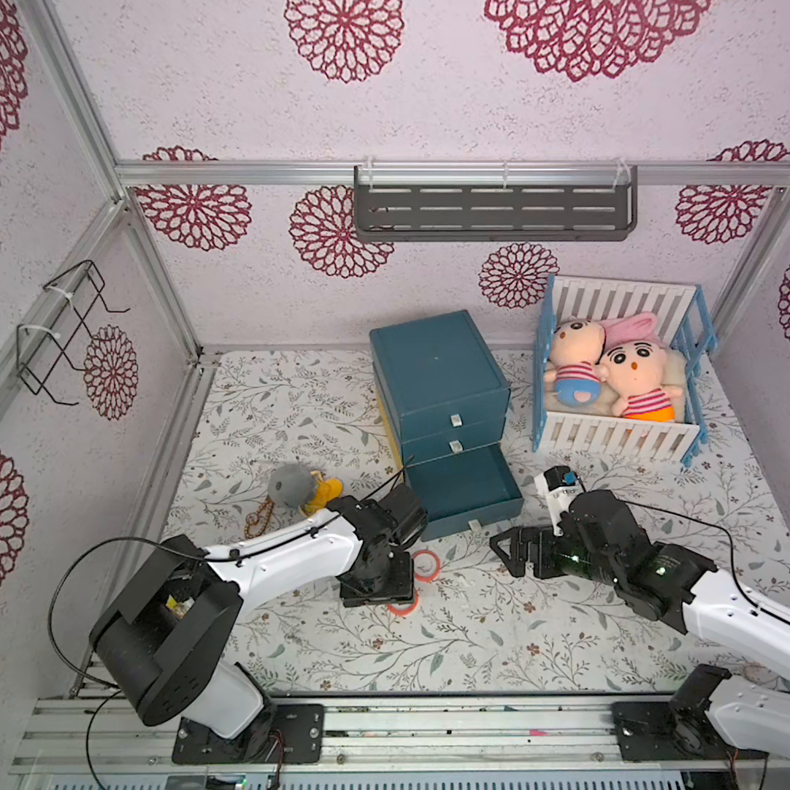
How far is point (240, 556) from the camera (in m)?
0.495
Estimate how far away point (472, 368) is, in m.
0.905
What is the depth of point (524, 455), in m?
1.065
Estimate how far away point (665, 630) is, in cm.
85.1
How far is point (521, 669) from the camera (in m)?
0.813
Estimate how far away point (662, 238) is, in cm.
108.6
